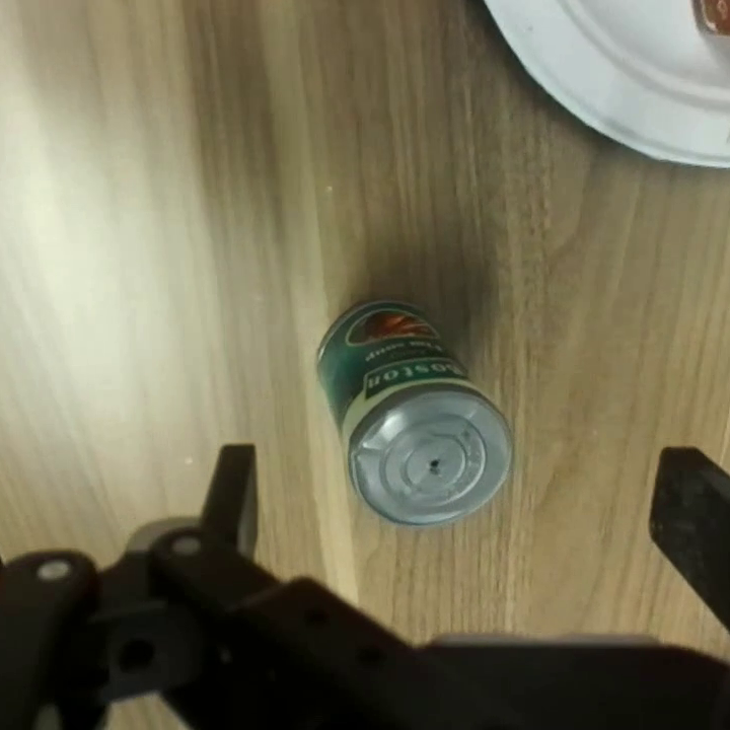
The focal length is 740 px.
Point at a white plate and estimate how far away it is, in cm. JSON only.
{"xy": [664, 117], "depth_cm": 21.2}
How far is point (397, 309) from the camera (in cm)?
23.9
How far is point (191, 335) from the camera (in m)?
0.243
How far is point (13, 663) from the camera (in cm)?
8.9
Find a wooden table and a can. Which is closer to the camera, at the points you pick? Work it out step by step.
Wooden table: at (101, 233), depth ~ 22.4 cm
Can: at (417, 416), depth ~ 19.3 cm
Depths: 19.3 < 22.4
Closer to the camera: can
